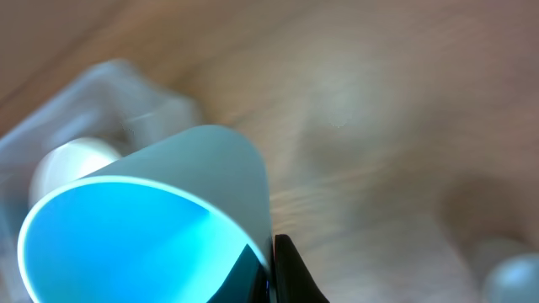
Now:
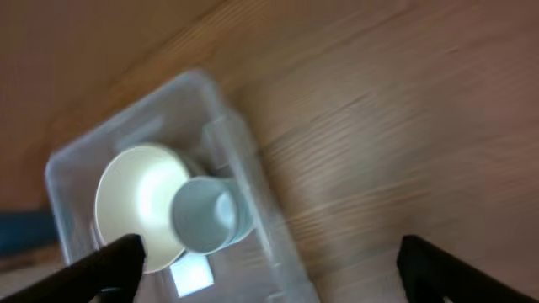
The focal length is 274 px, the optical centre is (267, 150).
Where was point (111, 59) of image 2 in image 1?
[43, 47]
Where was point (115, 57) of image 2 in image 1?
[47, 45]
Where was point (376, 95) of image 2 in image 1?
[315, 77]
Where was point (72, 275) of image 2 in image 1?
on the gripper
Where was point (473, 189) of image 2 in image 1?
[415, 178]
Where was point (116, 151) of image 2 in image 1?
[48, 153]
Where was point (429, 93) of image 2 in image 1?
[370, 73]
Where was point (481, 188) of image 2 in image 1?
[422, 176]
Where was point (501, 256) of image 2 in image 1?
[440, 245]
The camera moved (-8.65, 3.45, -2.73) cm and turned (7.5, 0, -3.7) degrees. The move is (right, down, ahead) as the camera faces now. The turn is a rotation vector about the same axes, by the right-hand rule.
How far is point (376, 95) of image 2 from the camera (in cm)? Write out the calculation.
Same point in image 1: (315, 77)
Lens distortion: small
With the camera's turn undone = (315, 77) rotated by (-7.5, 0, 3.7) degrees = (317, 117)
Shift in x = 317 - 376 = -59 px
Pixels from centre = 317 - 267 = 50 px
Depth = (focal length × move right - pixels from centre × move ahead) / shift = (274 × (-8.65) - 50 × (-2.73)) / (-59) = (-2370.1 - (-136.5)) / (-59) = -2233.6 / (-59) = 37.9 cm
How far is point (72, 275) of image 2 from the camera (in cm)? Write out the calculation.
Same point in image 1: it moves with the camera, so can't triangulate
Depth by eye ≈ 6.5 cm
